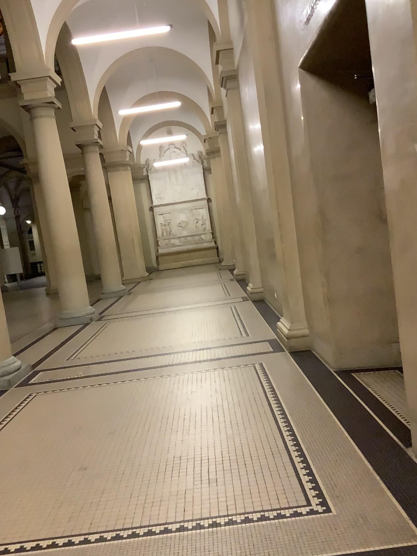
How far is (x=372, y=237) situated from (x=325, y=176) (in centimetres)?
69

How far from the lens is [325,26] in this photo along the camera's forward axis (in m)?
3.58

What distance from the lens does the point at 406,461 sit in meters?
2.89

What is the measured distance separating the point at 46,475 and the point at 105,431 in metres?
0.70

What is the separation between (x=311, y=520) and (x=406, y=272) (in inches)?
52.0

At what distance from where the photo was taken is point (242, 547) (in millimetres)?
2303

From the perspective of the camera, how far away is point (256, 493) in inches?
109

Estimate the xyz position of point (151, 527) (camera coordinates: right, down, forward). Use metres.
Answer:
(-0.28, 1.23, 2.56)

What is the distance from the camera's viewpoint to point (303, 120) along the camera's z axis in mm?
4664

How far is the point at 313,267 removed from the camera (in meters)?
4.96

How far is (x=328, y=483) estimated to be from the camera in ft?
9.07

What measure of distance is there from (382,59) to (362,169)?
2.05 metres

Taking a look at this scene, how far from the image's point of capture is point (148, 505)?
2.78 metres

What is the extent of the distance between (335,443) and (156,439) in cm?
125

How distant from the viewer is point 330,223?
4.67 meters

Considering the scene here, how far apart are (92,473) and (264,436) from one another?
114 centimetres

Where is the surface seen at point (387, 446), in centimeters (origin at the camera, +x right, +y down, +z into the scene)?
(106, 100, 309)

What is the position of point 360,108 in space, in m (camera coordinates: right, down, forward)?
(1.29, -1.45, 4.50)
